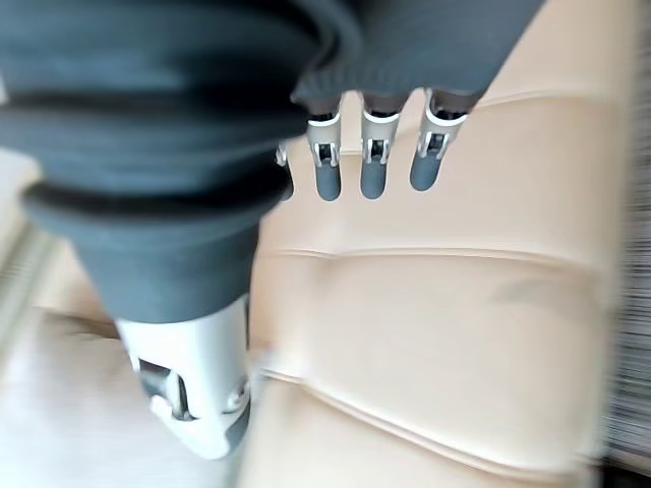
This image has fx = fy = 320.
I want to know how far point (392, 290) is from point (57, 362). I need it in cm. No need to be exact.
Around 50 centimeters, point to point.
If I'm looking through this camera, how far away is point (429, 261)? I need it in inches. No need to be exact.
Around 15 inches.
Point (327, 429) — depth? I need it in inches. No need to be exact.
Depth: 15 inches.
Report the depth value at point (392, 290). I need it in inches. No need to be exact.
About 16 inches from the camera.
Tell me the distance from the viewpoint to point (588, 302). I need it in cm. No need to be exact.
I'd say 31 centimeters.
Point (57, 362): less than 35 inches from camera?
yes
